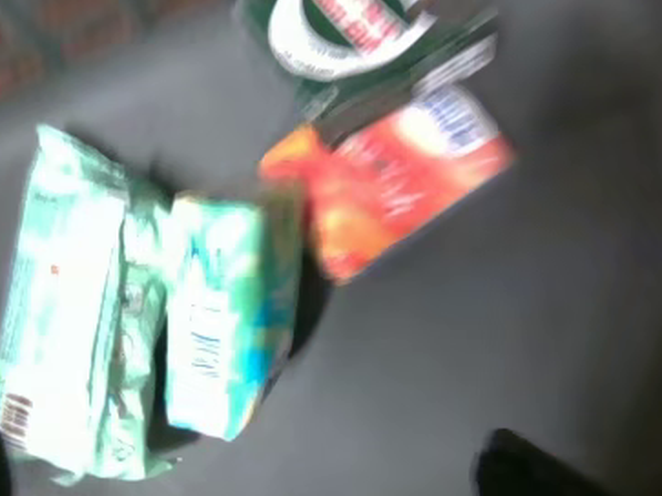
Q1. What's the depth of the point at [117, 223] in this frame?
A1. 19 centimeters.

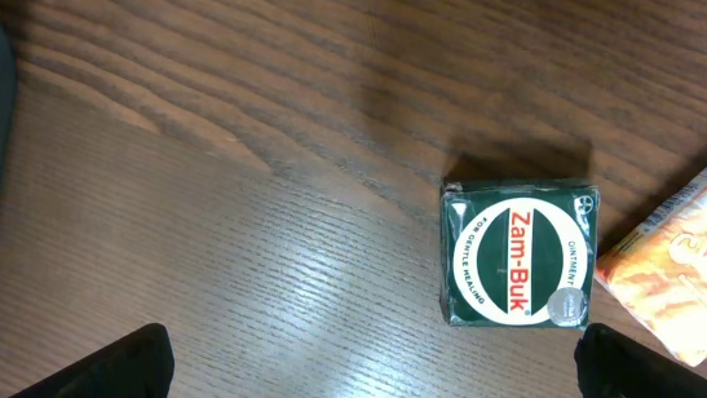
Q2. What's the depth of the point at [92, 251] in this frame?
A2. 23 centimeters.

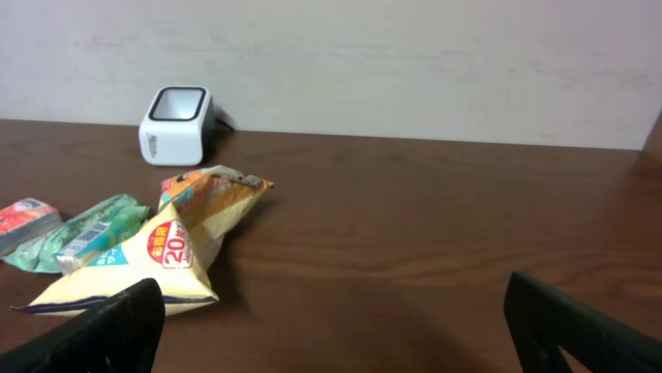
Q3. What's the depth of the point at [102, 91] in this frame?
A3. 59 centimeters.

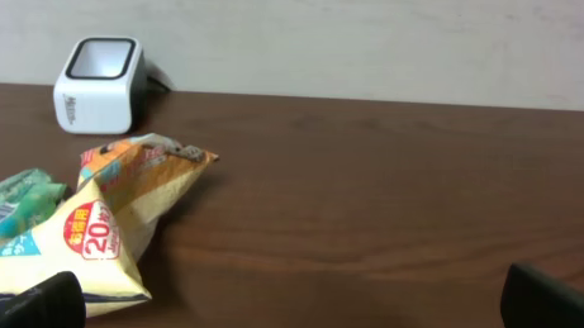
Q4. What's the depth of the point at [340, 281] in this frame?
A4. 31 centimeters.

